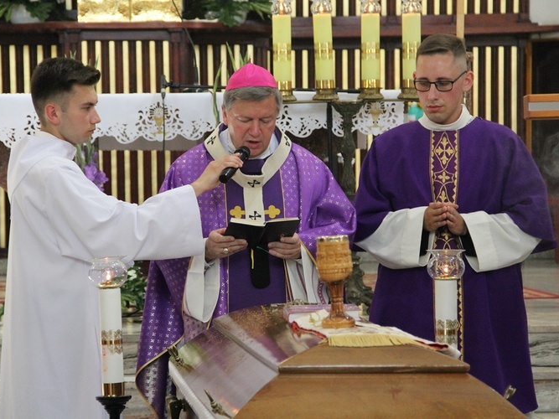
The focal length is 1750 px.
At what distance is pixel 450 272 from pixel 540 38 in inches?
522

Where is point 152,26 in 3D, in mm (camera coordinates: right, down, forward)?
(-1122, -1613, 15393)

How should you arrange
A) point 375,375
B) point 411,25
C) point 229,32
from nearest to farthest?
1. point 375,375
2. point 411,25
3. point 229,32

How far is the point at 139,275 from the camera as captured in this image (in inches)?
416

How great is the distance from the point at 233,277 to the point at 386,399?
2803mm

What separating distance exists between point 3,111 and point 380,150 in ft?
11.8

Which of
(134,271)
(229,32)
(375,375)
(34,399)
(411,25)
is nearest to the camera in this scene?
(375,375)

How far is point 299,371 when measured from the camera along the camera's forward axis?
3.91 metres

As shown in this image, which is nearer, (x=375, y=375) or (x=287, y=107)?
(x=375, y=375)

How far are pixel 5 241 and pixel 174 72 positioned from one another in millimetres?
2166

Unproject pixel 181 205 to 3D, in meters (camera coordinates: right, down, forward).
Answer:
(-0.34, -0.01, 6.02)

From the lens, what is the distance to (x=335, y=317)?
4394mm

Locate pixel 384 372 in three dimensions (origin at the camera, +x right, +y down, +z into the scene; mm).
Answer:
(234, 365, 3911)

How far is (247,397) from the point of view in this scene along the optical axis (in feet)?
12.9

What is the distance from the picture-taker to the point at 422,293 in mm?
6571

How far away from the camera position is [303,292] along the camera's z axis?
652 centimetres

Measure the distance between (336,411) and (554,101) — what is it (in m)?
4.59

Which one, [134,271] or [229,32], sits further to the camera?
[229,32]

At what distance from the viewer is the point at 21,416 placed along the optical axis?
5854 mm

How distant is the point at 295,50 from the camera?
17447 millimetres

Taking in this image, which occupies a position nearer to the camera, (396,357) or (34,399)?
(396,357)

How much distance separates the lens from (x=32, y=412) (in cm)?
585

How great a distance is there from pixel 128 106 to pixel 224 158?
398 centimetres
